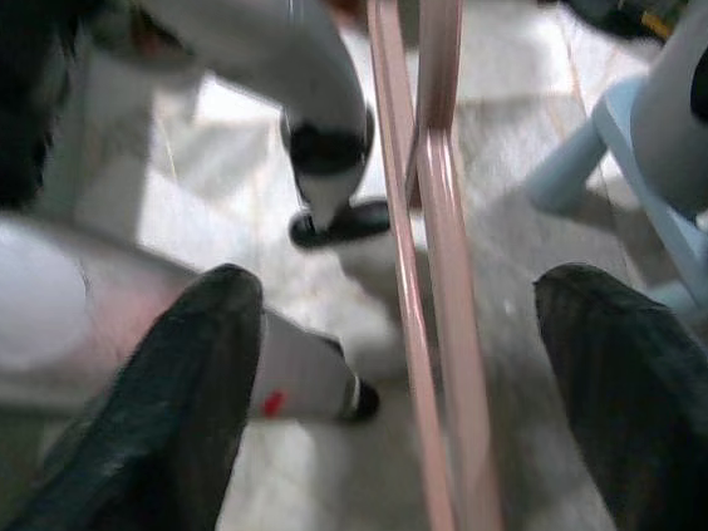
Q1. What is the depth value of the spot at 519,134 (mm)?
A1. around 837 millimetres

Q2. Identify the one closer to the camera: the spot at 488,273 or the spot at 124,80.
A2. the spot at 488,273

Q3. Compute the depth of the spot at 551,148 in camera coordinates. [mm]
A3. around 824 millimetres

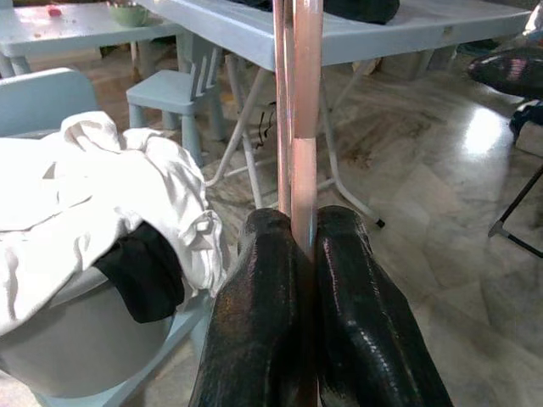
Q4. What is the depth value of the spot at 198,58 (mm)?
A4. around 1171 millimetres

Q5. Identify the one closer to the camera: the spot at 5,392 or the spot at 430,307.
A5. the spot at 5,392

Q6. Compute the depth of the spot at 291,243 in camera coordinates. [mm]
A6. around 72 millimetres

